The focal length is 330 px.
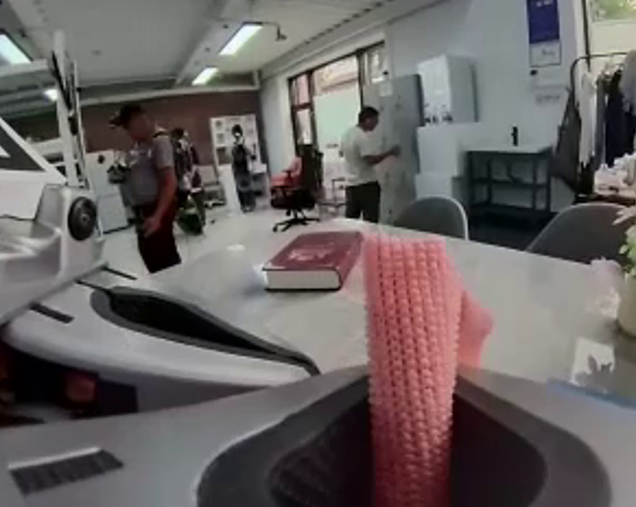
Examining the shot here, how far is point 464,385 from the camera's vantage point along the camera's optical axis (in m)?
0.084

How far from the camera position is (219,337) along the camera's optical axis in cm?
14.1

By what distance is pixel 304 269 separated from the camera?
2.109 feet

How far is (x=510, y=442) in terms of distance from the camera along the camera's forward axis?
6.3 cm

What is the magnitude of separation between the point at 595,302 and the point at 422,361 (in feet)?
1.693

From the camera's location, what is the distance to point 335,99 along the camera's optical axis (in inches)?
190.89

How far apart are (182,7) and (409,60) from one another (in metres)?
2.710

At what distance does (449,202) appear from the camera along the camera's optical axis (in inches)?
37.46

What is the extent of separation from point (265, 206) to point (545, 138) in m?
4.229

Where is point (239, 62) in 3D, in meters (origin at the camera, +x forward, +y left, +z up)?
(5.089, 1.461, 3.100)

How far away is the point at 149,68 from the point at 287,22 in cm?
257.4

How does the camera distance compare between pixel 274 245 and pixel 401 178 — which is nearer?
pixel 274 245

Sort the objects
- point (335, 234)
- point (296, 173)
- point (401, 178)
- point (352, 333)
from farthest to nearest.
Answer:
point (296, 173)
point (401, 178)
point (335, 234)
point (352, 333)

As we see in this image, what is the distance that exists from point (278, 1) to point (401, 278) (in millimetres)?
4211

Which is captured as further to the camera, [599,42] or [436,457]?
[599,42]

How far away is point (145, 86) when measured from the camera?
5.257 metres

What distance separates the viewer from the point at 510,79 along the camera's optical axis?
8.084 ft

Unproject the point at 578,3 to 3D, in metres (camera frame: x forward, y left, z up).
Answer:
(1.713, -2.106, 2.135)

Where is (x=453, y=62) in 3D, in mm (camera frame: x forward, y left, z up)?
(2659, -1240, 1858)

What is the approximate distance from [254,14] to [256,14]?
26mm

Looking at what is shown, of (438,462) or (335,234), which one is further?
(335,234)

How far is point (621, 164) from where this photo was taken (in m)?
1.898

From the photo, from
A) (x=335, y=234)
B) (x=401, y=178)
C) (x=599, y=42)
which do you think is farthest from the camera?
(x=401, y=178)
